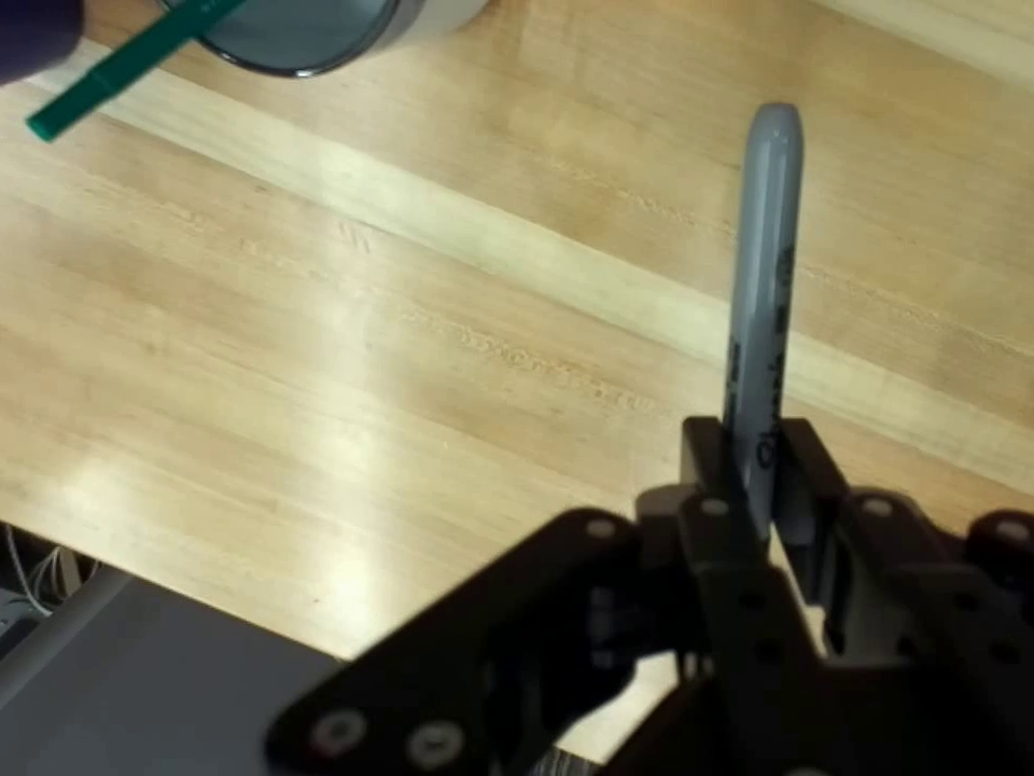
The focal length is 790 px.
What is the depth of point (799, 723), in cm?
7.4
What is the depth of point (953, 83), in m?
0.252
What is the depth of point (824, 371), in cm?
30.7
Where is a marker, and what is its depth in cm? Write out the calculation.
Position in the image: (773, 165)
Opposite edges: (731, 318), (788, 322)
Size in the image = sqrt((788 - 731)**2 + (322 - 318)**2) = 57 px
Actual size ~ 1.1 cm
Depth = focal length * actual size / size in the image = 790 * 1.1 / 57 = 15.2 cm
